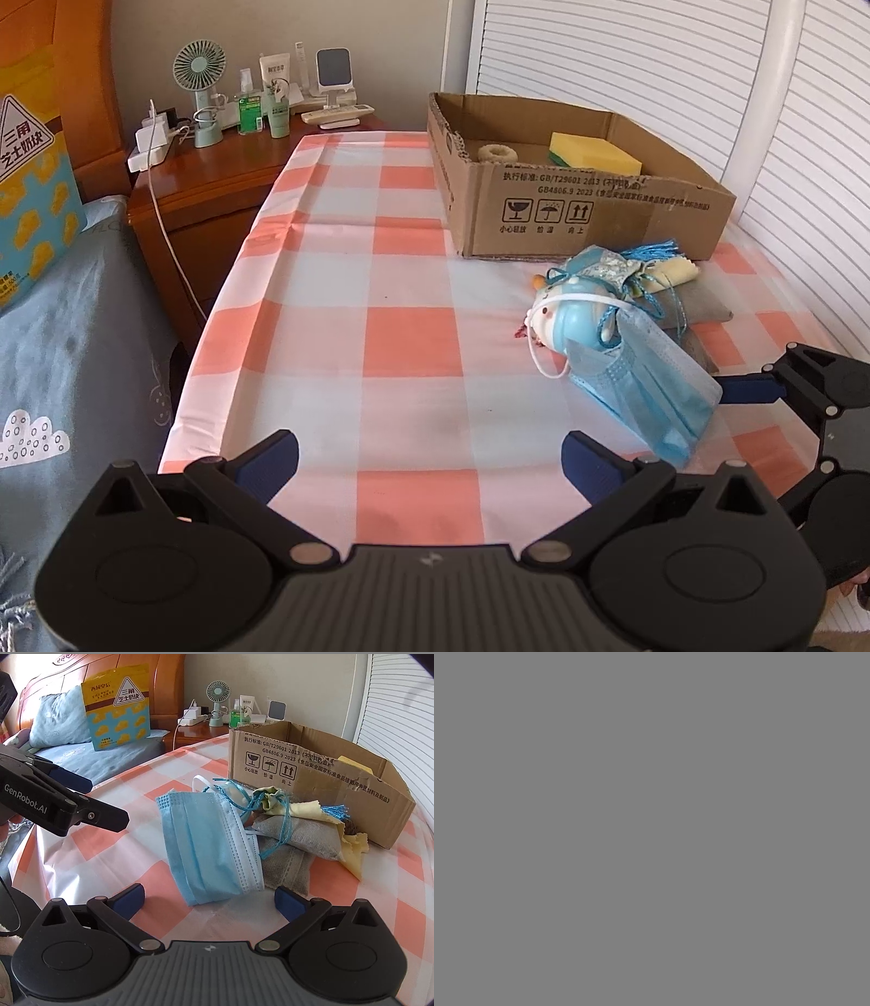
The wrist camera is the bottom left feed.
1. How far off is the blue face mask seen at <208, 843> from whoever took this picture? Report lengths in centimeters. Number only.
13.6
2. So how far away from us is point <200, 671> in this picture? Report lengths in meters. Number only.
0.745
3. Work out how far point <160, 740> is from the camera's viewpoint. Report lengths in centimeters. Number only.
69.0
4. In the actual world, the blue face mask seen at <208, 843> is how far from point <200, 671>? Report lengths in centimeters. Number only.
104.0
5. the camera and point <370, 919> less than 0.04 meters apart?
no
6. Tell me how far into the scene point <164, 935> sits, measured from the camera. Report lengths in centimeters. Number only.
12.7
